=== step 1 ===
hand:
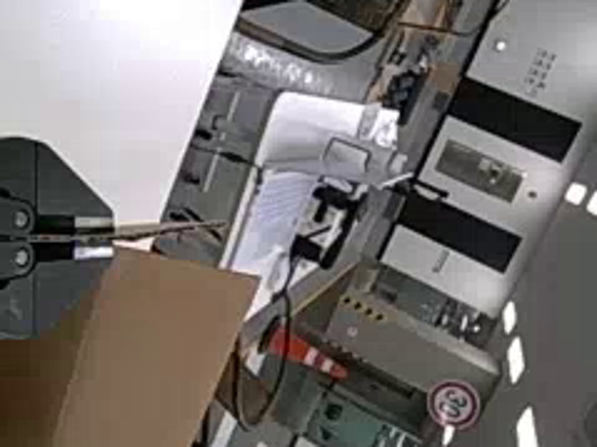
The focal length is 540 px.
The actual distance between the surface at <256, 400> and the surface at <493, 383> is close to 6.51 metres.
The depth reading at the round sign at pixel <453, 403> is 4.73 metres.
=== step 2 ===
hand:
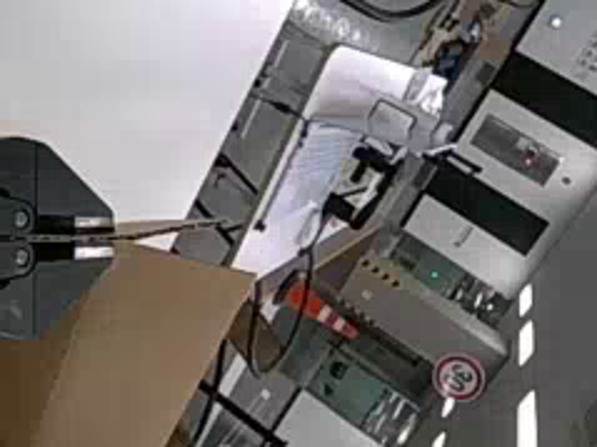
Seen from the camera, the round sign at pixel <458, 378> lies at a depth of 4.79 metres.
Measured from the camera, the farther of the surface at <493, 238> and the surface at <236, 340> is the surface at <493, 238>.
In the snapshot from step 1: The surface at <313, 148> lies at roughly 1.31 metres from the camera.
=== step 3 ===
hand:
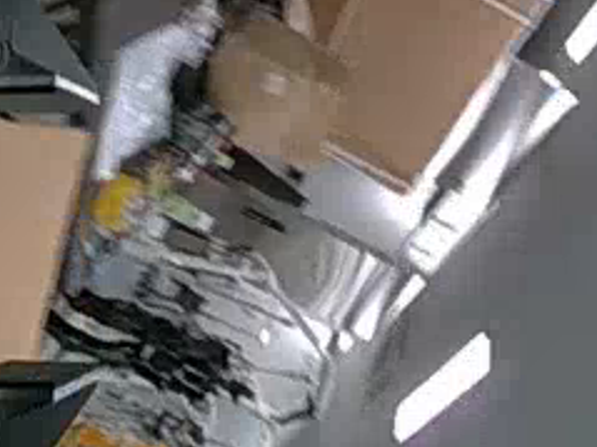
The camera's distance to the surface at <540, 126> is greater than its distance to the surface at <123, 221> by 2.66 metres.
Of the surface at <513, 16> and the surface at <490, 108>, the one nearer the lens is the surface at <513, 16>.
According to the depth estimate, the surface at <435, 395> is 3.92 metres from the camera.
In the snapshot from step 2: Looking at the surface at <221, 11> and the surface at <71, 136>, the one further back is the surface at <221, 11>.
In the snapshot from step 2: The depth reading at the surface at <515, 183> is 9.82 metres.
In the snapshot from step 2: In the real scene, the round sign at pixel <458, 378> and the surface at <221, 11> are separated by 4.88 metres, point to point.
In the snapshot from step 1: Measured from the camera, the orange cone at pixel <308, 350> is 4.91 metres away.
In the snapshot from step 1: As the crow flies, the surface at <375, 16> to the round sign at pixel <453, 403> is 4.24 metres.
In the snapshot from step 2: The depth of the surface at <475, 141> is 10.03 metres.
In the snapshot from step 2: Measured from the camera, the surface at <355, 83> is 1.16 metres away.
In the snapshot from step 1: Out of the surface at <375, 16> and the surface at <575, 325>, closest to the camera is the surface at <375, 16>.
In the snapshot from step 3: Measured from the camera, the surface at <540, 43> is 5.06 metres away.
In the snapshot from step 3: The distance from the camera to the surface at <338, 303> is 5.18 metres.
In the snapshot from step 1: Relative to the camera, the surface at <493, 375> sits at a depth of 7.68 metres.
